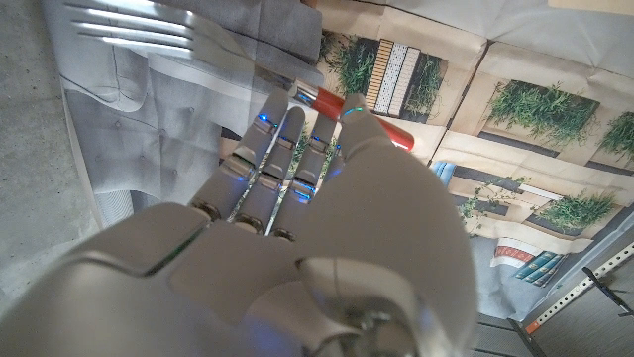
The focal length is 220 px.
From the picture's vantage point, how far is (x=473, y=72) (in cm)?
49.1

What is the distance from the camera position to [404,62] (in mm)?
457

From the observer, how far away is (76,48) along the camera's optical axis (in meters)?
0.472

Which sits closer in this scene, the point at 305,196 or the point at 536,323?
the point at 305,196

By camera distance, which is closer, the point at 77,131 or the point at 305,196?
the point at 305,196

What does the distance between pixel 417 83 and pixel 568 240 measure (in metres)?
0.698

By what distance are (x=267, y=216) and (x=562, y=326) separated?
2423 mm

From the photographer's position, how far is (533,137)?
1.772ft

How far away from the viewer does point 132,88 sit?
51.9 centimetres

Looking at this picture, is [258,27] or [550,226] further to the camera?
[550,226]

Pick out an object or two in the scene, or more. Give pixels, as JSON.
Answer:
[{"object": "fork", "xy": [199, 45]}]

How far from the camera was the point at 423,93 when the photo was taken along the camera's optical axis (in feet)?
1.617

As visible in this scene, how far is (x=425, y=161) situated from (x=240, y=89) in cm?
49.2

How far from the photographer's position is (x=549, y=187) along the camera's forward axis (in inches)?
23.47

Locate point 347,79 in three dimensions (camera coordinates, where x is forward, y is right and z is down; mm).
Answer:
(462, 61, -205)

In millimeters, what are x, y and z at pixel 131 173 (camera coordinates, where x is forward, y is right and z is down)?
(620, -526, -32)

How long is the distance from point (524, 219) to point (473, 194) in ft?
0.554

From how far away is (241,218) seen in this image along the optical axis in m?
0.110
